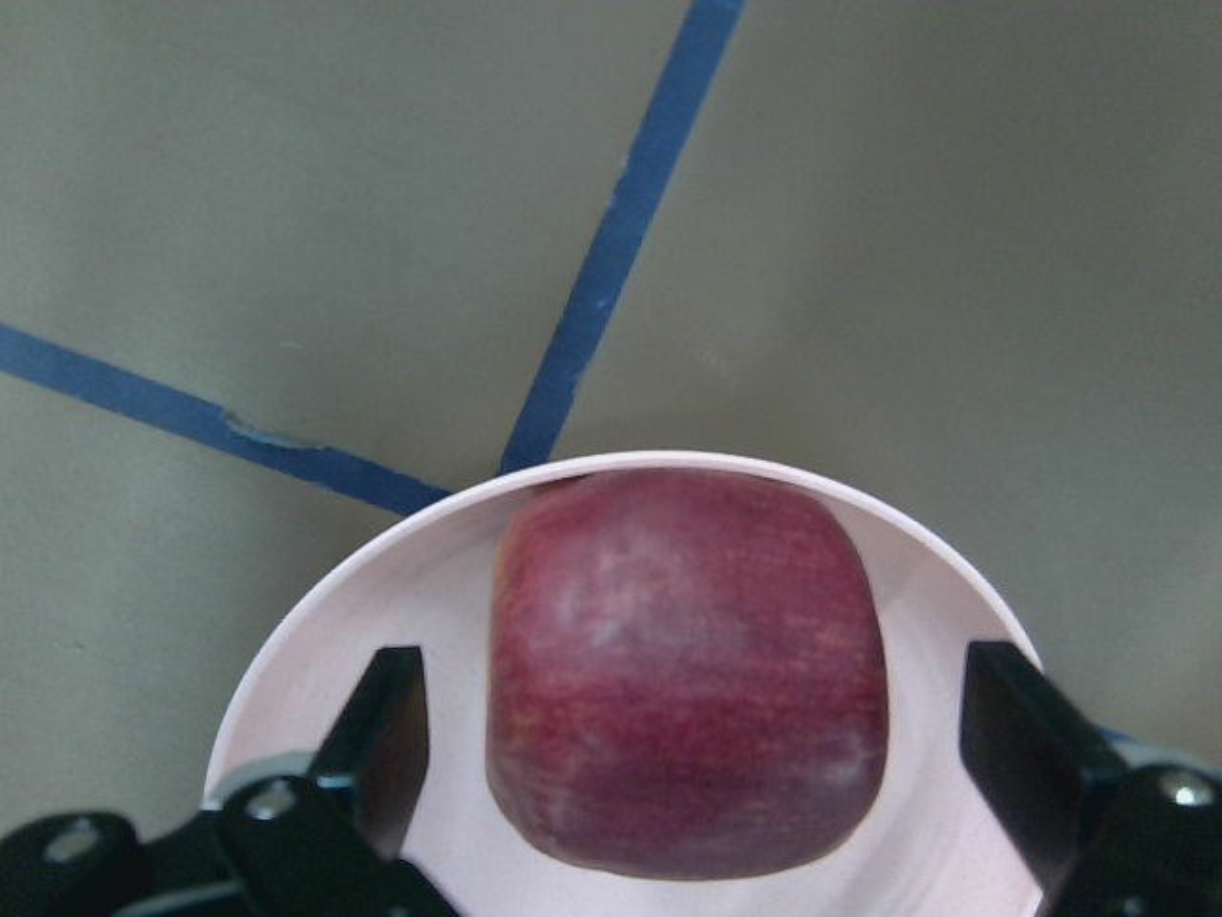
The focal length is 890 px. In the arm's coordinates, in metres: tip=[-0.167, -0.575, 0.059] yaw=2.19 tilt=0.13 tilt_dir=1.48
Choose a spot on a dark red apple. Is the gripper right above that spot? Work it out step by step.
Dark red apple: at (690, 682)
Where the gripper would land: (691, 671)
Offset right in the picture ~ -0.004 m
Offset up in the picture ~ 0.012 m
Picture right, in the arm's axes = (cos(yaw), sin(yaw)) = (cos(2.19), sin(2.19)) = (-0.580, 0.814)
Picture up, in the arm's axes = (-sin(yaw), cos(yaw)) = (-0.814, -0.580)
Move = offset right * picture right + offset up * picture up = -0.004 * (-0.580, 0.814) + 0.012 * (-0.814, -0.580) = (-0.007, -0.010) m
New position = tip + move = (-0.167, -0.575) + (-0.007, -0.010) = (-0.174, -0.585) m
Length of the move = sqrt((-0.007)**2 + (-0.010)**2) = 0.012 m
Lined up (within 0.02 m)? 0.012 < 0.02, so yes
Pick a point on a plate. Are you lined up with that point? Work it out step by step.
Plate: at (927, 854)
Where the gripper would land: (691, 671)
Offset right in the picture ~ 0.069 m
Offset up in the picture ~ -0.085 m
Picture right, in the arm's axes = (cos(yaw), sin(yaw)) = (cos(2.19), sin(2.19)) = (-0.580, 0.814)
Picture up, in the arm's axes = (-sin(yaw), cos(yaw)) = (-0.814, -0.580)
Move = offset right * picture right + offset up * picture up = 0.069 * (-0.580, 0.814) + (-0.085) * (-0.814, -0.580) = (0.029, 0.105) m
New position = tip + move = (-0.167, -0.575) + (0.029, 0.105) = (-0.138, -0.470) m
Length of the move = sqrt(0.029**2 + 0.105**2) = 0.109 m
Lined up (within 0.02 m)? 0.109 >= 0.02, so no
